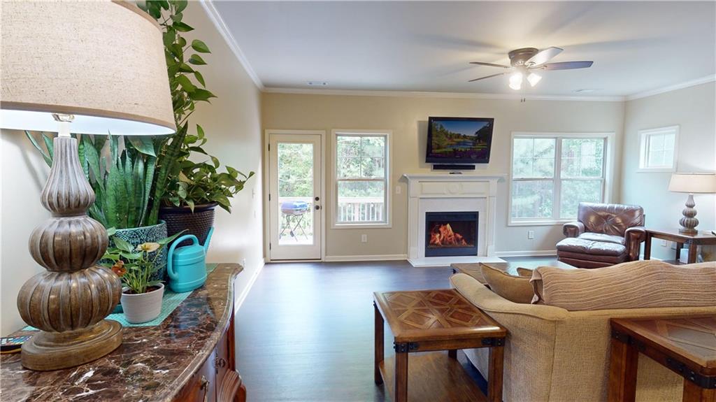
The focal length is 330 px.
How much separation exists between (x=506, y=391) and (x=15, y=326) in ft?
6.38

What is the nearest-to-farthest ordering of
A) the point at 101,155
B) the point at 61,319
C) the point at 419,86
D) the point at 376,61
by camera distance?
the point at 61,319, the point at 101,155, the point at 376,61, the point at 419,86

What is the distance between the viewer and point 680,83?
450 centimetres

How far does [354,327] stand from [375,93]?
3.47 m

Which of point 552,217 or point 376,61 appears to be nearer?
point 376,61

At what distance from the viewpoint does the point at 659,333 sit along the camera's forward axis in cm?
128

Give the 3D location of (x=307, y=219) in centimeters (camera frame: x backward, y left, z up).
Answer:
(-518, 79, -28)

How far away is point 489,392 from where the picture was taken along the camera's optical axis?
1.55 m

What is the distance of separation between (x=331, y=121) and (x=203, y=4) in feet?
9.13

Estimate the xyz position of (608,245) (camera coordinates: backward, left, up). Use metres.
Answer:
(-4.18, -3.14, -0.55)

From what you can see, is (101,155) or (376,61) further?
(376,61)

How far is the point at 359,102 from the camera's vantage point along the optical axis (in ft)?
16.6

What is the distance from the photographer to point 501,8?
96.3 inches

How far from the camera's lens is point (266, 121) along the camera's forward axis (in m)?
4.90

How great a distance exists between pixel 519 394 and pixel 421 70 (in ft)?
11.4

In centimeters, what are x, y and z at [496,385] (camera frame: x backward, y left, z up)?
(-152, -63, -84)

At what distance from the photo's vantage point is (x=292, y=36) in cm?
295

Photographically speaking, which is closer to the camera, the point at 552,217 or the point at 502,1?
the point at 502,1

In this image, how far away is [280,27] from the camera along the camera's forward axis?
278 centimetres

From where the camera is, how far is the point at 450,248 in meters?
5.37

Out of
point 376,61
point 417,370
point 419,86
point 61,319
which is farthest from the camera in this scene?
point 419,86

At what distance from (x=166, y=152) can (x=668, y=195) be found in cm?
618

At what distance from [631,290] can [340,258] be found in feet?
13.3
